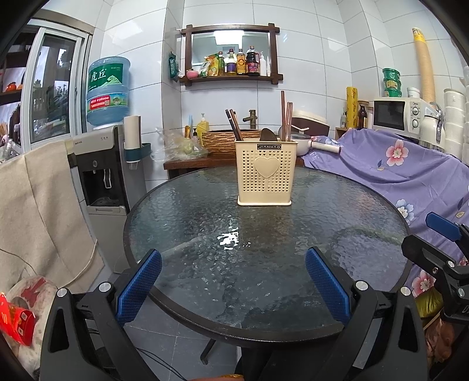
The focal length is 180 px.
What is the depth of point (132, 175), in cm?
87.5
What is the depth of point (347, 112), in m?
1.118
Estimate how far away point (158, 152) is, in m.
0.963
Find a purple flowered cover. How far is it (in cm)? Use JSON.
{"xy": [377, 154], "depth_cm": 79.7}
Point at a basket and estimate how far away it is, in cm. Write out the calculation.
Location: (264, 164)
Edges: (237, 172), (293, 172)
Span in the image = 293 − 237 = 56 px
Physical span ≈ 13.0 cm
Distance from the camera = focal length × physical span / span in the image = 180 × 13.0 / 56 = 41.8 cm
